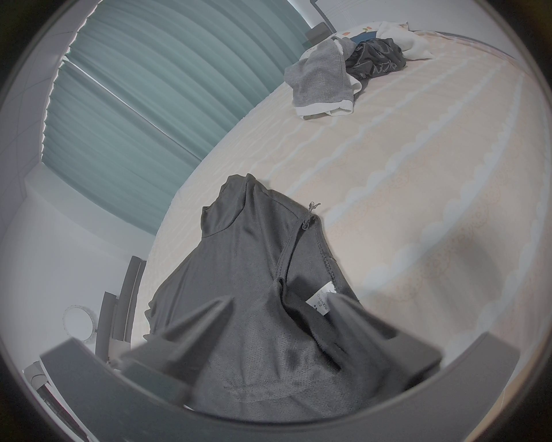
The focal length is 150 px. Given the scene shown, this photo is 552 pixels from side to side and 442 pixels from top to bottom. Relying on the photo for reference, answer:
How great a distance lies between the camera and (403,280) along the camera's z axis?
8.4 centimetres

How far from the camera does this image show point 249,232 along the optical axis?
0.708 feet

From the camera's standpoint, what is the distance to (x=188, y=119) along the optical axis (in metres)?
1.137

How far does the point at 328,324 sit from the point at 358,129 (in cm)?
24.2

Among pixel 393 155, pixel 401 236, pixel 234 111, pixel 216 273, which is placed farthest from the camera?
pixel 234 111

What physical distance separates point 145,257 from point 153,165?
1447 mm

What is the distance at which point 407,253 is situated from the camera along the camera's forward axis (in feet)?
0.295

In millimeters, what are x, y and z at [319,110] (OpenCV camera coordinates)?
(84, -212, 243)

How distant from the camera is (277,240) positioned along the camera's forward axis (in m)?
0.169

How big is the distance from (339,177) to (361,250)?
9.1 cm

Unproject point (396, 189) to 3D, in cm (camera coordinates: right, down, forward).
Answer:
(11.3, -2.9, 11.6)

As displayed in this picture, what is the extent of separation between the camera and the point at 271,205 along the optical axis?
0.656 feet

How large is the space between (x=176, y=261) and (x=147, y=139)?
63.41 inches

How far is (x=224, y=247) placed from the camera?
24.4 cm

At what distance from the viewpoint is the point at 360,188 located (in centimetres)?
14.2

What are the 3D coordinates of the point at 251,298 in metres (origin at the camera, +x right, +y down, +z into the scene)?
(-0.028, 0.089, 0.159)

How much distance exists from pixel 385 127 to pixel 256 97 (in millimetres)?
1448

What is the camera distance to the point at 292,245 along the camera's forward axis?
0.155m

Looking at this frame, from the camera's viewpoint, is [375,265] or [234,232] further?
[234,232]

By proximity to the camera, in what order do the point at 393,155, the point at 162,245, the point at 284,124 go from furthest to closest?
the point at 162,245
the point at 284,124
the point at 393,155

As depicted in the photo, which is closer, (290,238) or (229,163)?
(290,238)

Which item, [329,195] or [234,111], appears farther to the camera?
[234,111]

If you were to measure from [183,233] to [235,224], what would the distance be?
1.120ft
